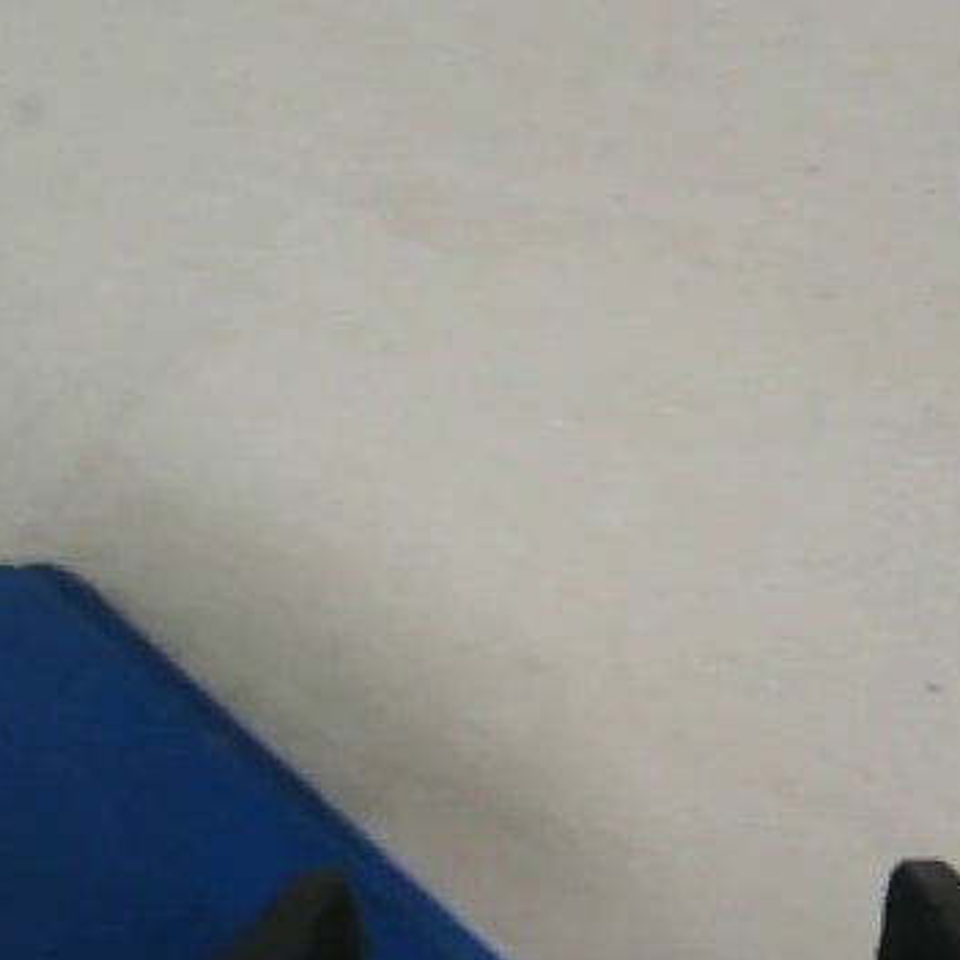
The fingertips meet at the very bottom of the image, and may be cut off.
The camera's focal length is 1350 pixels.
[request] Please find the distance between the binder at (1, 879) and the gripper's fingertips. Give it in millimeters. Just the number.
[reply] 64
